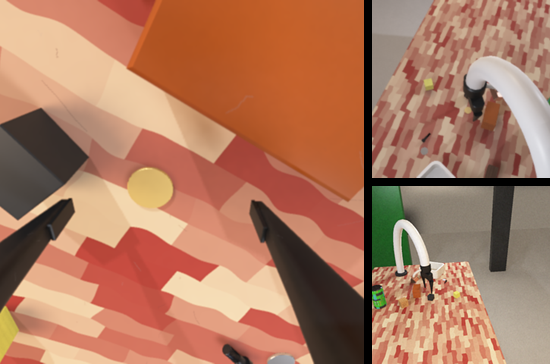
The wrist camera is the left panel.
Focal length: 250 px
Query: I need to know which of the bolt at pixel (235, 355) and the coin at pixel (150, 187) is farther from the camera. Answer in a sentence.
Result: Comparing how far the bolt at pixel (235, 355) and the coin at pixel (150, 187) are from the camera, the farther is the bolt.
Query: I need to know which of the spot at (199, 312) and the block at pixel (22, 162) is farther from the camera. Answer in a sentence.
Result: Comparing how far the spot at (199, 312) and the block at pixel (22, 162) are from the camera, the farther is the spot at (199, 312).
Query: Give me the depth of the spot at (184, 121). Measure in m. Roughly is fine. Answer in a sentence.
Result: From the lens, the spot at (184, 121) is about 0.12 metres away.
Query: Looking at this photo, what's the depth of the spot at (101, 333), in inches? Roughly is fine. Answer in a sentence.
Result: Seen from the camera, the spot at (101, 333) lies at a depth of 8 inches.
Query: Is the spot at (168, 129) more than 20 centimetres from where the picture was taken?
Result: No.
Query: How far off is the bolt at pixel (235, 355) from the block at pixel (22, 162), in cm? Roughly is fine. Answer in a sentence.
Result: distance from the block at pixel (22, 162) to the bolt at pixel (235, 355) is roughly 20 centimetres
